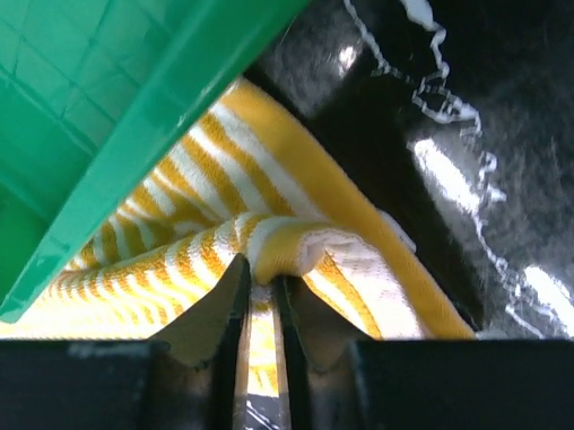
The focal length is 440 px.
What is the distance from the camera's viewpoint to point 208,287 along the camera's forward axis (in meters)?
0.179

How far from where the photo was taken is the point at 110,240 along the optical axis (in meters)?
0.227

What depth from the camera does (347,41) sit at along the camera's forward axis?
122 mm

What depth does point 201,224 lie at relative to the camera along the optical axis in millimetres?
195

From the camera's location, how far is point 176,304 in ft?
0.679

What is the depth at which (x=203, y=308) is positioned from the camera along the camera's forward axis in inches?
3.75

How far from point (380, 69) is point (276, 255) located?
0.060 metres

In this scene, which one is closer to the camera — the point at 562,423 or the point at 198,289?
the point at 562,423

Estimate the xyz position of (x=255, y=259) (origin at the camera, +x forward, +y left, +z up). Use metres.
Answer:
(0.135, 0.010, -0.013)

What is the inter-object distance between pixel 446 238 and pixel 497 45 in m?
0.070

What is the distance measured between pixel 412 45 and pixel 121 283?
170 mm

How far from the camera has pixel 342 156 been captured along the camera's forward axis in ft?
0.493

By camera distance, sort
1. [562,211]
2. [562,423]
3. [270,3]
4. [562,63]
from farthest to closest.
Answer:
[562,211] → [562,63] → [270,3] → [562,423]

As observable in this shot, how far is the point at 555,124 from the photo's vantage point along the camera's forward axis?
0.117 m

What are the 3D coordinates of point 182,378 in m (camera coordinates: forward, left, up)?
(0.045, 0.011, -0.017)

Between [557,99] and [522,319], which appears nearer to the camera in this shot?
[557,99]

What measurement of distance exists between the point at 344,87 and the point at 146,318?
0.172m

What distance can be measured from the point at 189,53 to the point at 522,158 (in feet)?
0.316

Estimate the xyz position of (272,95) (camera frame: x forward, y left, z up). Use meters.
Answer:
(0.144, 0.005, 0.039)

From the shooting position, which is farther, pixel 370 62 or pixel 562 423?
pixel 370 62

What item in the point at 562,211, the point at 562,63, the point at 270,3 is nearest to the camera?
the point at 270,3

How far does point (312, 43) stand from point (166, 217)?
11.1 cm

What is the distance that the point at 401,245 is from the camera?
0.165m
